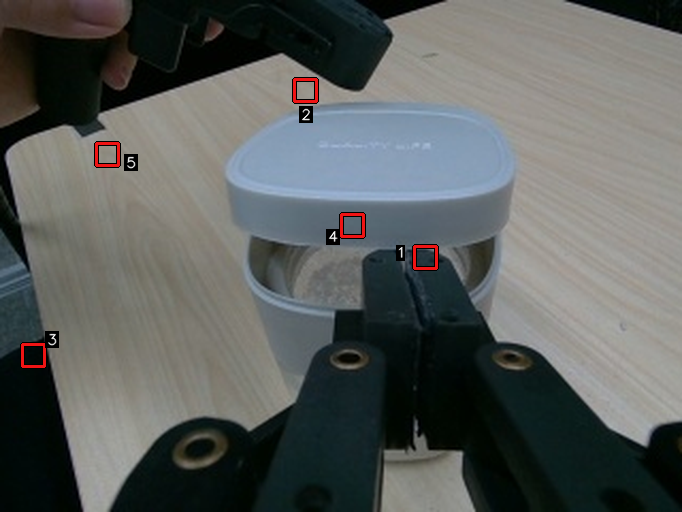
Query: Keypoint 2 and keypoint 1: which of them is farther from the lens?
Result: My answer is keypoint 2.
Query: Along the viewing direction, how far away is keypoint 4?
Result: Looks like 11.6 centimeters.
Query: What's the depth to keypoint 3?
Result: Its depth is about 35.1 centimeters.
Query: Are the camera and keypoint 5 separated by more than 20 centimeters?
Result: yes
